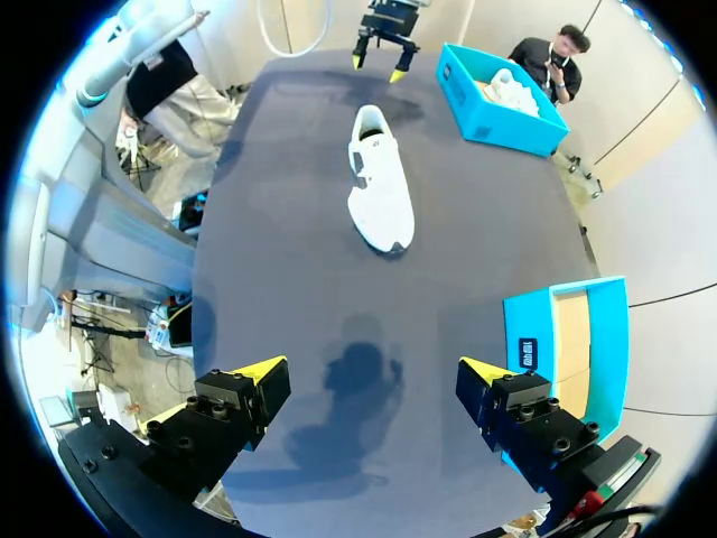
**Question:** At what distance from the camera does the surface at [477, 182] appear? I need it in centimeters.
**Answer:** 47.7 centimeters

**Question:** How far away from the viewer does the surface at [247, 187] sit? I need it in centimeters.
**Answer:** 45.1 centimeters

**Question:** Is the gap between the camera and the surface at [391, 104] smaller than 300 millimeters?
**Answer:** no

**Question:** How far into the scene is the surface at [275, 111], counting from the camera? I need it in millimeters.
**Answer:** 508 millimeters

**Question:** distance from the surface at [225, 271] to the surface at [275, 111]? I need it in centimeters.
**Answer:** 46.9 centimeters

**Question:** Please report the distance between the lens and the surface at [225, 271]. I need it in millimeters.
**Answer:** 410 millimeters

